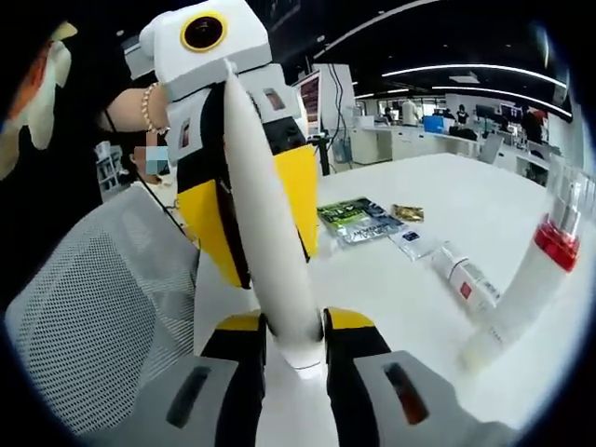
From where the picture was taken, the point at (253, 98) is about 3.9 in away.
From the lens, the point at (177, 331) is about 6.6 in away.
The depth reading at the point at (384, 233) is 11.1 in.
